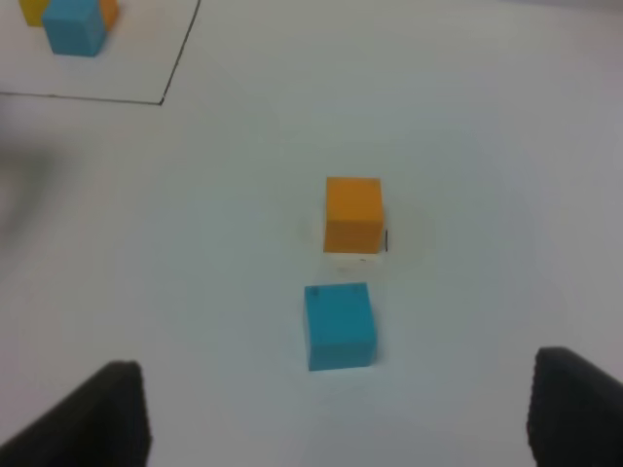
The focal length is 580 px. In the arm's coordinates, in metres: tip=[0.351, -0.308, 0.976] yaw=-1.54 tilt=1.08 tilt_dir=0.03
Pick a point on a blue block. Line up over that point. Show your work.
Blue block: pixel (338, 325)
Where the gripper would land: below the image
Offset right in the image ≈ 0.013 m
Offset up in the image ≈ 0.133 m
Image right, in the arm's axes = (cos(yaw), sin(yaw)) = (cos(-1.54), sin(-1.54)) = (0.031, -1.000)
Image up, in the arm's axes = (-sin(yaw), cos(yaw)) = (1.000, 0.031)
Move = offset right * image right + offset up * image up = 0.013 * (0.031, -1.000) + 0.133 * (1.000, 0.031) = (0.133, -0.009) m
Goal = tip + move = (0.351, -0.308) + (0.133, -0.009) = (0.484, -0.317) m
Distance to move = sqrt(0.133^2 + (-0.009)^2) = 0.133 m
Lined up already (within 0.02 m)? 0.133 >= 0.02, so no
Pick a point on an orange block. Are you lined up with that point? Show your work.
Orange block: pixel (352, 213)
Where the gripper would land: below the image
Offset right in the image ≈ 0.026 m
Offset up in the image ≈ 0.220 m
Image right, in the arm's axes = (cos(yaw), sin(yaw)) = (cos(-1.54), sin(-1.54)) = (0.031, -1.000)
Image up, in the arm's axes = (-sin(yaw), cos(yaw)) = (1.000, 0.031)
Move = offset right * image right + offset up * image up = 0.026 * (0.031, -1.000) + 0.220 * (1.000, 0.031) = (0.221, -0.019) m
Goal = tip + move = (0.351, -0.308) + (0.221, -0.019) = (0.572, -0.327) m
Distance to move = sqrt(0.221^2 + (-0.019)^2) = 0.222 m
Lined up (within 0.02 m)? 0.222 >= 0.02, so no
